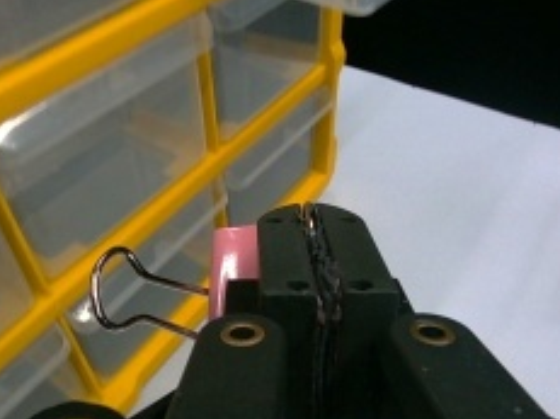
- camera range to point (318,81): 0.363 meters
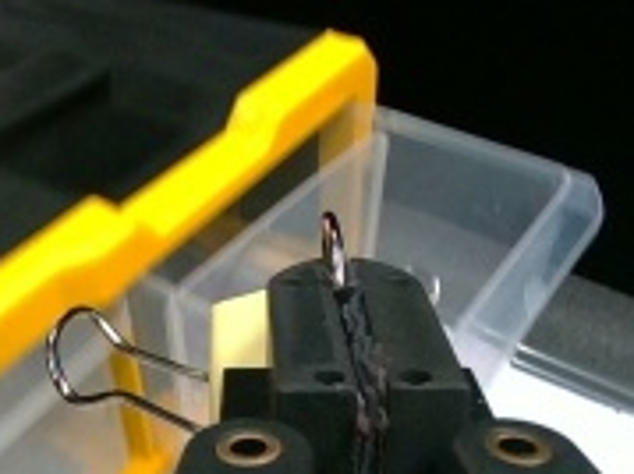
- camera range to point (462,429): 0.077 meters
